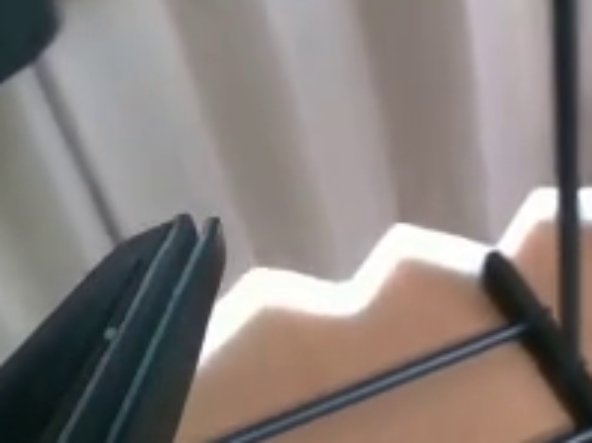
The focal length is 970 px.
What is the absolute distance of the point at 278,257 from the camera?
3.796 ft

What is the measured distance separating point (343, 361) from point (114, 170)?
33.2cm

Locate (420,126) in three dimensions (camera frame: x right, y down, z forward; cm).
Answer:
(14.0, -10.6, 108.3)

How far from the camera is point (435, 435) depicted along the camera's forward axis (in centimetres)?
100.4

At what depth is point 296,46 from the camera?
961 millimetres

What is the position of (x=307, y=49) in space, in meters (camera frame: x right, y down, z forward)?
(0.016, -0.166, 0.972)

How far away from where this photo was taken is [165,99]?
3.233ft

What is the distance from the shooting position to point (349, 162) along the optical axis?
1082 millimetres

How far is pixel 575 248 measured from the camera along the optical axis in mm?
867

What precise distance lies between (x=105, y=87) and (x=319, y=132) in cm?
21.6

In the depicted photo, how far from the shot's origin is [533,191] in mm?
1205

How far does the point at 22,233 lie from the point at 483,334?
47.7cm

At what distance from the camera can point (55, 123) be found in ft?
3.00

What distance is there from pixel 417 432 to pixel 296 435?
0.430 ft

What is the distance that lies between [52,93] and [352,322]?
0.44 metres

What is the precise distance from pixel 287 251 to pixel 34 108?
349 millimetres

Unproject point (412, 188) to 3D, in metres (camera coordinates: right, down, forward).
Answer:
(0.139, -0.039, 1.157)

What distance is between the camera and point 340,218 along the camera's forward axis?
1108 mm
